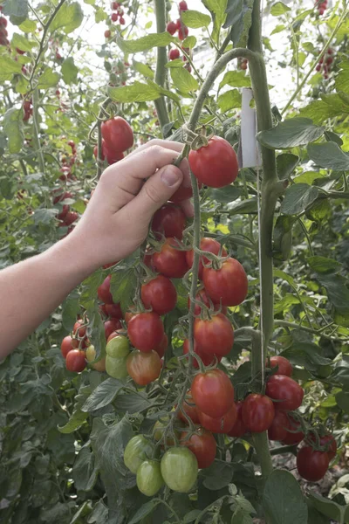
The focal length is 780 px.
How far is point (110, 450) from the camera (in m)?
0.821
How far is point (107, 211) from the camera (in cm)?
83.8
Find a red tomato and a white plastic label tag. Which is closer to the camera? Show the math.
Red tomato: pixel (215, 163), depth ≈ 73.2 cm
White plastic label tag: pixel (249, 134), depth ≈ 82.6 cm
Depths: 73.2 < 82.6
Closer to the camera: red tomato
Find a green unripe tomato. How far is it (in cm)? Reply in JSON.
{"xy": [179, 469], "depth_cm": 74.8}
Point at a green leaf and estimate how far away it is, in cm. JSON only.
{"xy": [290, 134], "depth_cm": 78.0}
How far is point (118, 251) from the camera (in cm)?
84.5
